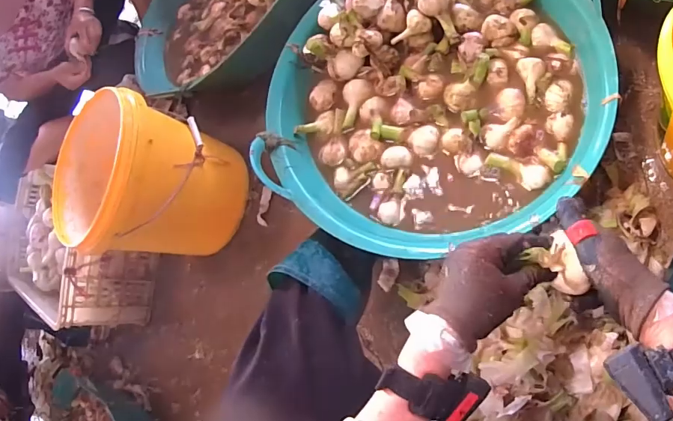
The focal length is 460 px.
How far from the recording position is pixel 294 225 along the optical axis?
35.66 inches

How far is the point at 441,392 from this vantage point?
0.357 meters

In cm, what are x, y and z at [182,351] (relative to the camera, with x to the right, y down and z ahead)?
(-38.0, 31.1, 102.1)

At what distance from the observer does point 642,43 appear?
61.3 centimetres

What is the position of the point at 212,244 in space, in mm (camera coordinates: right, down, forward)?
(-271, 65, 973)

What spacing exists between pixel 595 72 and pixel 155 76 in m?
0.960

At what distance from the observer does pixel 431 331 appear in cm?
36.1

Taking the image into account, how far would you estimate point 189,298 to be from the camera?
3.442 ft

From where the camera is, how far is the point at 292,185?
0.713 m

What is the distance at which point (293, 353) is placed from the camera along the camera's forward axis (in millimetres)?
511

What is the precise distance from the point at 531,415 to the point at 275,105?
0.636 metres

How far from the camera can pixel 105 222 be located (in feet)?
2.311

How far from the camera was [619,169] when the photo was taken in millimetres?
609

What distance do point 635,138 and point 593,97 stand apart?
0.139m

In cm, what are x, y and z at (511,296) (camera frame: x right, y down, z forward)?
(14.7, 7.2, 36.6)
